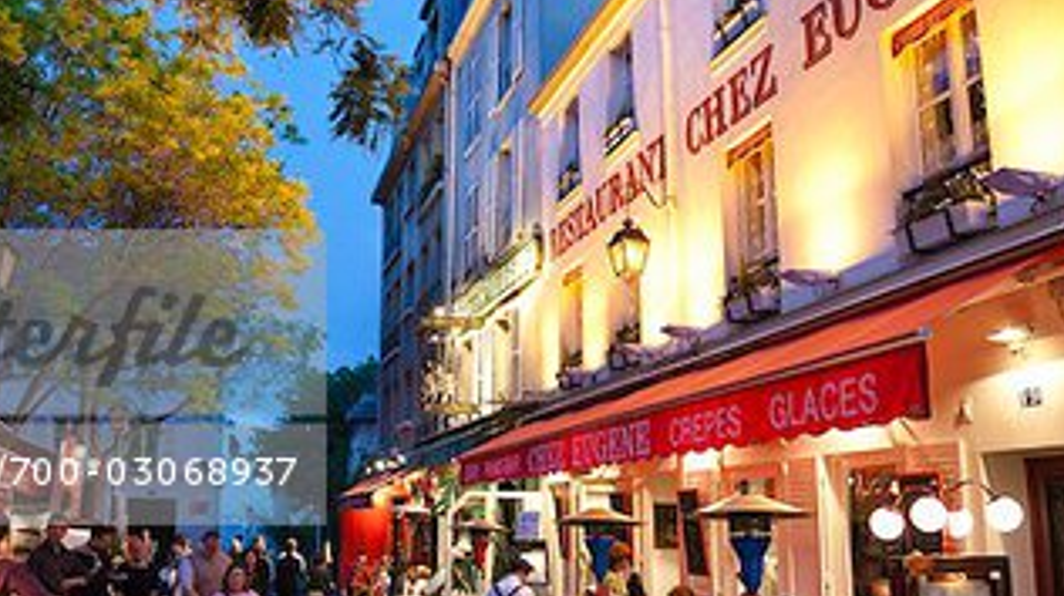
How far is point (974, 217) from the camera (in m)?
7.898
